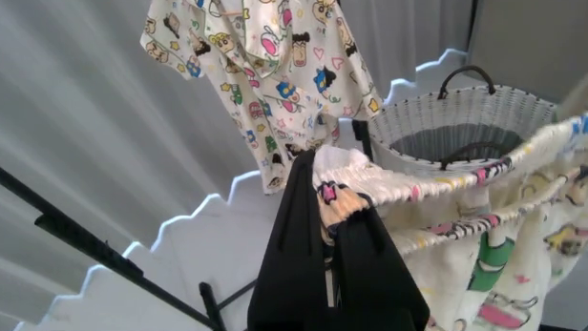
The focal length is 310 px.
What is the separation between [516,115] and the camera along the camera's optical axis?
0.886m

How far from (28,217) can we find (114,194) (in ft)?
0.941

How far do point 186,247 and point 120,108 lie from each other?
643 mm

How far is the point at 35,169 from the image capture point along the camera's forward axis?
1.035 m

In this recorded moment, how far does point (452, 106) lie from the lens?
0.957 meters

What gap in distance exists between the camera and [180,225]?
144.7cm

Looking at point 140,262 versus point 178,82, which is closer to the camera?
point 178,82

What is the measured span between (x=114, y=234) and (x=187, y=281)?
0.400m

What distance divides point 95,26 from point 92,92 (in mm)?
212

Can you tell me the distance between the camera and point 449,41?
1.744m

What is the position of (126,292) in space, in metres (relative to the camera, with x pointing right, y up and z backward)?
(-0.706, -0.536, -1.286)

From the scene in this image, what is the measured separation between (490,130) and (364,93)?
685 millimetres

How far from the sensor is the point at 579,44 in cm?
120.9

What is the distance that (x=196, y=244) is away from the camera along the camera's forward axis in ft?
4.434

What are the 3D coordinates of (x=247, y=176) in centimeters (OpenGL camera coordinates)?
(-22.9, -5.7, -153.3)

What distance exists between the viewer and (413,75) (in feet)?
5.560

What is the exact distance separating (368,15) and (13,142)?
1.413m

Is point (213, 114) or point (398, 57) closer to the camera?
point (213, 114)

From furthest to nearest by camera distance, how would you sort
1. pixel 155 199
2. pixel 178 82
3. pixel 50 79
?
pixel 155 199
pixel 178 82
pixel 50 79

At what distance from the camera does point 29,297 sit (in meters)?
1.259

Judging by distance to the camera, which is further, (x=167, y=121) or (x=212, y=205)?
(x=212, y=205)

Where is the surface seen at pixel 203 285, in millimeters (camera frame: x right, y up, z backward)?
(-344, -459, -1173)

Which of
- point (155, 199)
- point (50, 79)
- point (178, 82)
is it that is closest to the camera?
point (50, 79)
